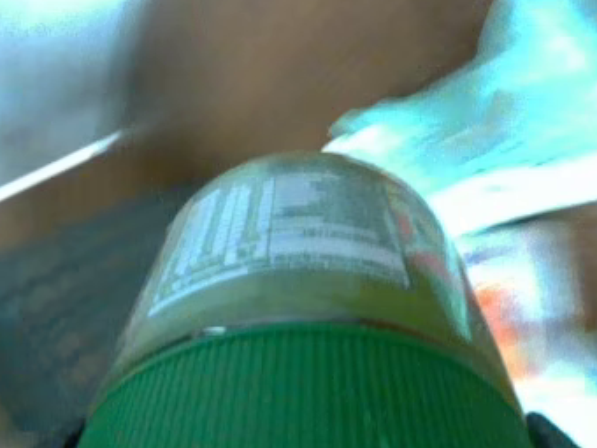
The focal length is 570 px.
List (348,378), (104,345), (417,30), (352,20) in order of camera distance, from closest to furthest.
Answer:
(348,378) → (417,30) → (352,20) → (104,345)

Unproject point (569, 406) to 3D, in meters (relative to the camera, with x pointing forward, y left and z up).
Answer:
(0.269, -0.130, -0.087)

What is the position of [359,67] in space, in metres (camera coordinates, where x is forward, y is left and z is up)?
(0.318, -0.034, 0.086)

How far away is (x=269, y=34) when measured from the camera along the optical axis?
1.228 ft

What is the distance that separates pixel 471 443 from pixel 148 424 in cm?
3.5

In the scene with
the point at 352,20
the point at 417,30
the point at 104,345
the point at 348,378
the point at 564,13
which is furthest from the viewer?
the point at 104,345

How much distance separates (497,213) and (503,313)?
5.4 cm

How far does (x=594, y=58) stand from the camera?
0.610 feet

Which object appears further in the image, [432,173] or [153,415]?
[432,173]

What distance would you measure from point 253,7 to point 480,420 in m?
0.354

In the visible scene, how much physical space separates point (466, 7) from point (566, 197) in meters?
0.091

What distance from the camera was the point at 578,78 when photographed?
7.41 inches

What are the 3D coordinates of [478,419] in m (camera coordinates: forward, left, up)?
(0.064, -0.020, -0.022)

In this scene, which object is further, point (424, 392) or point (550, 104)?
point (550, 104)

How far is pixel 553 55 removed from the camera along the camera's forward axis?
18.9 cm

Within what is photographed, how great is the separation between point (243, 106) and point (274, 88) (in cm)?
6.3

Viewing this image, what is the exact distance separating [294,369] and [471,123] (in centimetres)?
18.2

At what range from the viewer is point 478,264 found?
267mm

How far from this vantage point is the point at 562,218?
0.255 metres

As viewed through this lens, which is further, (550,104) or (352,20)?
(352,20)

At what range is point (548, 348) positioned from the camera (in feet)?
0.841

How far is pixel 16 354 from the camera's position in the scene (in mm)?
469

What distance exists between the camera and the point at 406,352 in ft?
0.218
